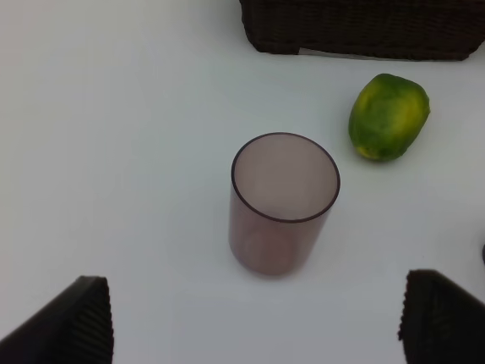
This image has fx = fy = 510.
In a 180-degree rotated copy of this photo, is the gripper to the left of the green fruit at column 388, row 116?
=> no
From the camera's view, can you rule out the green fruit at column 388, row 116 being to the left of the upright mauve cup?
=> yes
